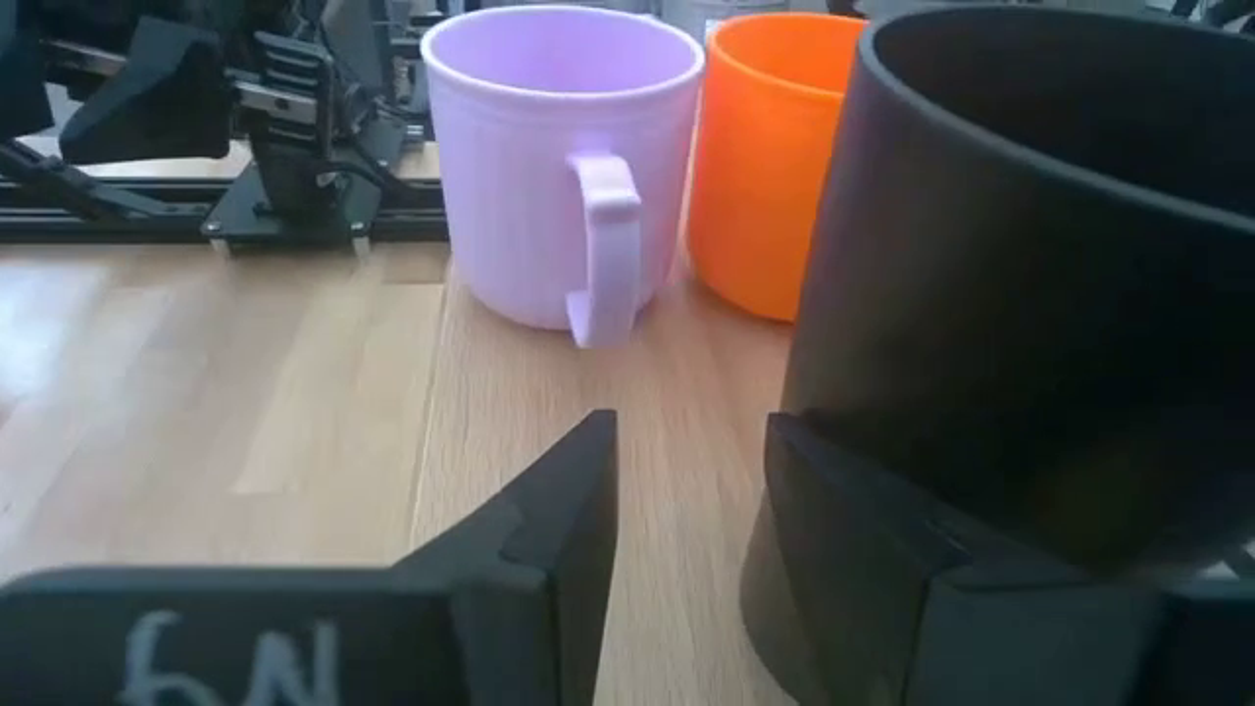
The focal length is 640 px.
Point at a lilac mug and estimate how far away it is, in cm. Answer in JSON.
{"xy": [559, 79], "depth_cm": 23.1}
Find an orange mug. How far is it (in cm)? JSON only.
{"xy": [777, 55], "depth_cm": 22.9}
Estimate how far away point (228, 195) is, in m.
0.51
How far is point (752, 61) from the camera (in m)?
0.22
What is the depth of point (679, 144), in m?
0.19
